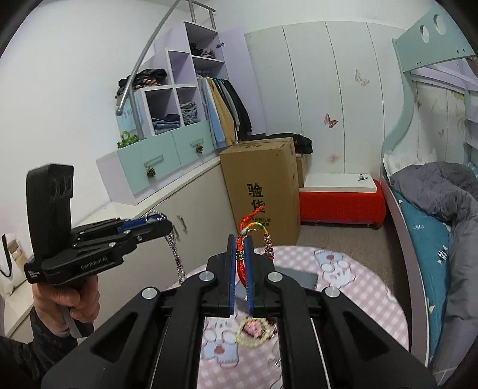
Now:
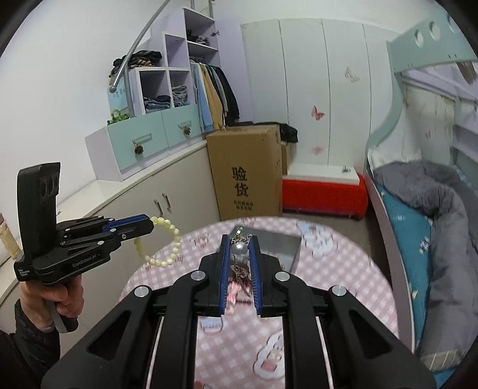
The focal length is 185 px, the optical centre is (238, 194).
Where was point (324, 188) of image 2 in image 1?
[342, 198]
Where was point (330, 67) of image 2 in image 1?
[339, 71]
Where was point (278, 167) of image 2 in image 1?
[294, 180]
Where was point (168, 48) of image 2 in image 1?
[172, 64]
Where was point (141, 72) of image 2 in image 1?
[147, 92]
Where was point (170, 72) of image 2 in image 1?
[177, 89]
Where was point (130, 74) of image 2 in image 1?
[136, 94]
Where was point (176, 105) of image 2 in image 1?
[186, 123]
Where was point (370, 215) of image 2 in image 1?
[388, 222]
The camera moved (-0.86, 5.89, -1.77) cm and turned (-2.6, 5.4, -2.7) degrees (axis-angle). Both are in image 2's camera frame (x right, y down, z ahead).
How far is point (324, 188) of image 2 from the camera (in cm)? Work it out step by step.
In image 1: (342, 198)
Lens distortion: too large to triangulate
Depth by eye ≈ 138.9 cm
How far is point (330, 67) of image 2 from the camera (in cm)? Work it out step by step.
In image 1: (339, 71)
Lens distortion: too large to triangulate
Depth by eye ≈ 117.4 cm
